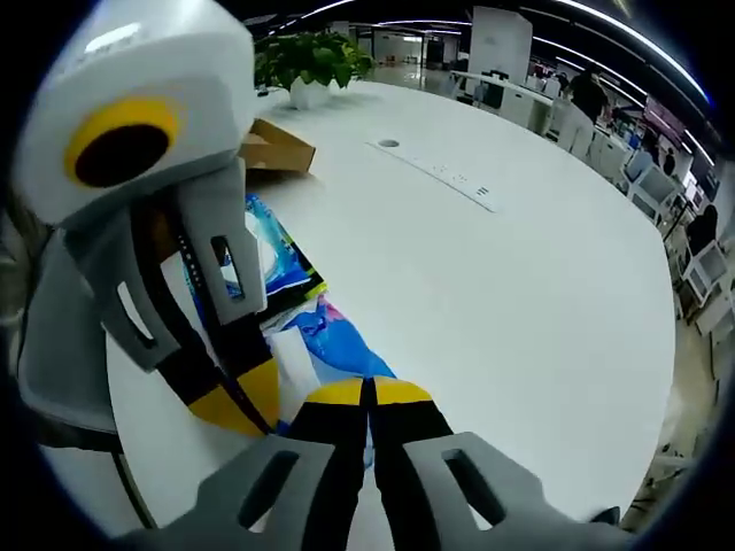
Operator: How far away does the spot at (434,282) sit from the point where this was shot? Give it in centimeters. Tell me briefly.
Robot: The spot at (434,282) has a depth from the camera of 23.2 cm.
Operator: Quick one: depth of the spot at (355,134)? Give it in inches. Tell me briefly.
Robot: The estimated depth of the spot at (355,134) from the camera is 18.5 in.
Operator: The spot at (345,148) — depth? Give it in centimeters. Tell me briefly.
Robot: The spot at (345,148) lies at roughly 42.3 cm from the camera.
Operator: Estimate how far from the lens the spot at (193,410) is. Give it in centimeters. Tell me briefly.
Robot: The distance from the camera to the spot at (193,410) is 7.0 cm.
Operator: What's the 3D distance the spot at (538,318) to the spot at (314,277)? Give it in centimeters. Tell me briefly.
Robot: The 3D distance between the spot at (538,318) and the spot at (314,277) comes to 23.3 cm.
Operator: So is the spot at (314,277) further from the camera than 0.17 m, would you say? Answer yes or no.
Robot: Yes
